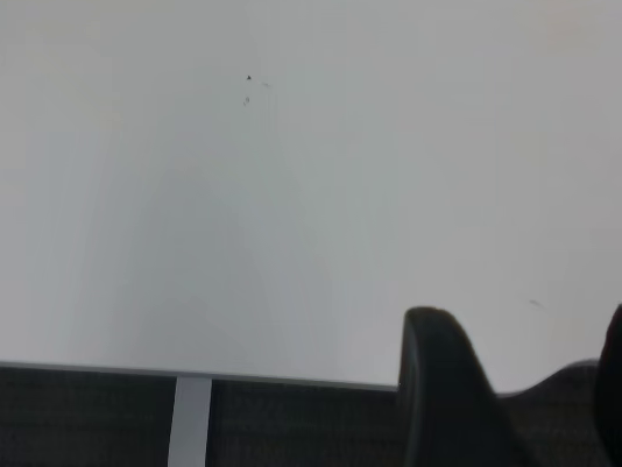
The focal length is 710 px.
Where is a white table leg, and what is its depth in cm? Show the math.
Pixel: (189, 422)
Endpoints: (172, 421), (207, 424)
Size in the image = √((207 − 172)² + (424 − 421)²) = 35 px
Actual size ≈ 5.7 cm
Distance = focal length × actual size ÷ size in the image = 710 × 5.7 ÷ 35 = 115.6 cm
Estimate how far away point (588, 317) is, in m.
0.473
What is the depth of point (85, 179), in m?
0.524
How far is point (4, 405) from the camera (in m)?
1.201
